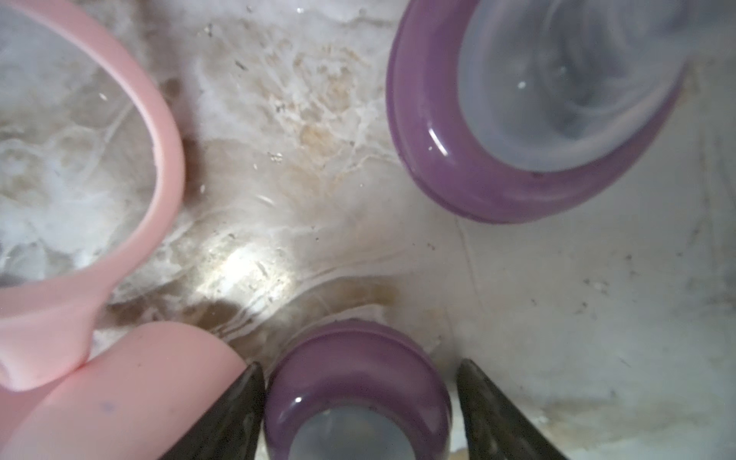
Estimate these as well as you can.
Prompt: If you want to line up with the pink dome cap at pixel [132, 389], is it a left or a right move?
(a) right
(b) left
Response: (b) left

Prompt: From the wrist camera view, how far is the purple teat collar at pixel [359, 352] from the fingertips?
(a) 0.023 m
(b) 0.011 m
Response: (a) 0.023 m

